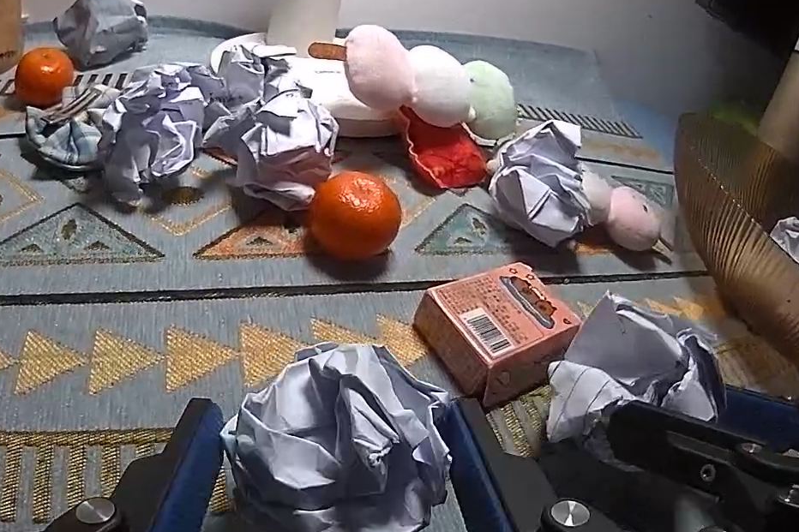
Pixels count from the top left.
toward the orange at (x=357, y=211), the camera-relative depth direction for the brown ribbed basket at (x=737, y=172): closer
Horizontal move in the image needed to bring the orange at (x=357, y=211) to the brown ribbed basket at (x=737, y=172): right.
